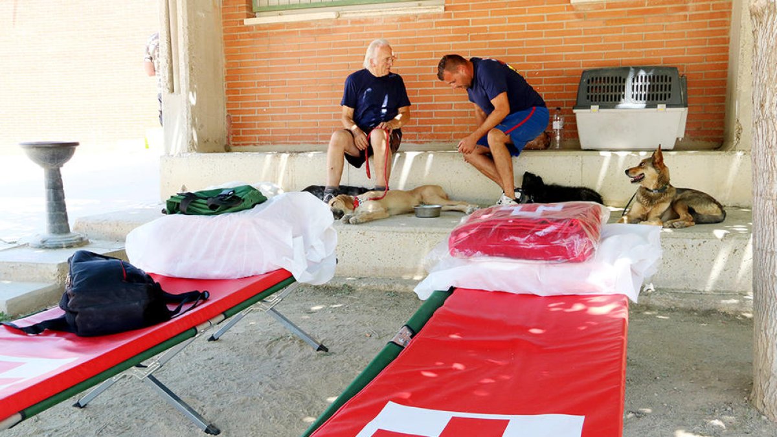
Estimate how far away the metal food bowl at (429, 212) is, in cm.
550.8
